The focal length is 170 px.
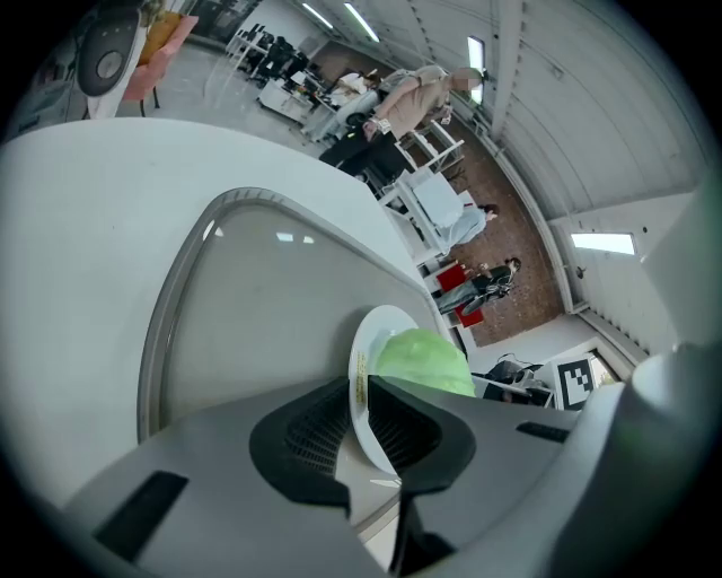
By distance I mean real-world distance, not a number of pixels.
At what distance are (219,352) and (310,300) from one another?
6.4 centimetres

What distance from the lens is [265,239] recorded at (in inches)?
4.13

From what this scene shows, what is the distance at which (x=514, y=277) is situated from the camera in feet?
8.760

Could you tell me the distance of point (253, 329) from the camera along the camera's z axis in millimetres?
78

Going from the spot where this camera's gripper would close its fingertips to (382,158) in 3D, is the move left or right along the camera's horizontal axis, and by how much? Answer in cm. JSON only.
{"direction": "right", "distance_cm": 42.0}

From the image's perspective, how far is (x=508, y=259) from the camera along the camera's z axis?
106.34 inches

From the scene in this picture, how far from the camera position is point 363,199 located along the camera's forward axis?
12.35 inches

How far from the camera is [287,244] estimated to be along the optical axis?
0.389ft

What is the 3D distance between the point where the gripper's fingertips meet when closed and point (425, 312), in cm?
21.4

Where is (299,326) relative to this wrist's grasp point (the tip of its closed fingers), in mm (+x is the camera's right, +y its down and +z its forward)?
(-45, -32, -10)

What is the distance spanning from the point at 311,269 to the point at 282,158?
0.160 meters

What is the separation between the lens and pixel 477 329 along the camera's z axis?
3.180m

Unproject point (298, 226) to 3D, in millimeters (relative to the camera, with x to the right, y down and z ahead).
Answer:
(-52, -55, 135)

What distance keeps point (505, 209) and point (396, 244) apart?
3783 millimetres

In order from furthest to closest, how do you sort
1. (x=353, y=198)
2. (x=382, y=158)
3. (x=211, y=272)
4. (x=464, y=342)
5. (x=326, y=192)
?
(x=464, y=342), (x=382, y=158), (x=353, y=198), (x=326, y=192), (x=211, y=272)

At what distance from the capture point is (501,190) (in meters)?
2.427

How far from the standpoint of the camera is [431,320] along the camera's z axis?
300 millimetres

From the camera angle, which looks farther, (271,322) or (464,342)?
(464,342)

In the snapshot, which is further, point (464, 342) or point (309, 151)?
point (464, 342)

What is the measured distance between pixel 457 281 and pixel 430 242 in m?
2.283

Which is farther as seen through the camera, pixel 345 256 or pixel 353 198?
pixel 353 198

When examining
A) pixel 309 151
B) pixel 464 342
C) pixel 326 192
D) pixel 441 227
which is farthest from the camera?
pixel 464 342

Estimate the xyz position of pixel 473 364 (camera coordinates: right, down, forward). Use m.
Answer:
(2.501, 1.590, 3.189)

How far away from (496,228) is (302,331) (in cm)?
393.6

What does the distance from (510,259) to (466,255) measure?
2.929 feet

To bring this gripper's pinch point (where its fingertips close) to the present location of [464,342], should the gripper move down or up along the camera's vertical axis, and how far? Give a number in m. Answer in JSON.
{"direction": "down", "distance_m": 1.076}

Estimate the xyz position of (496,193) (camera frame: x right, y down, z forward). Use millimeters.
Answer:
(2640, -1889, 2489)
